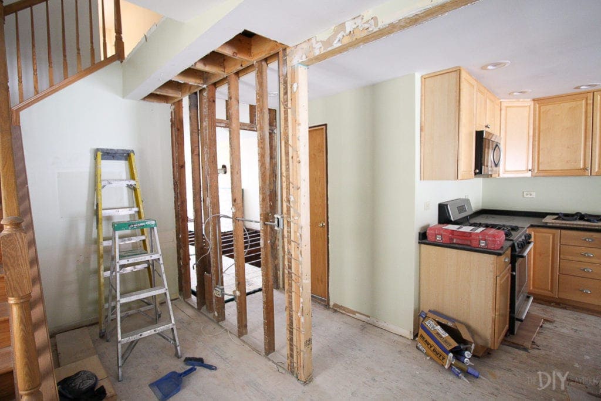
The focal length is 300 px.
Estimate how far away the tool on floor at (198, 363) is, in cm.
227.9
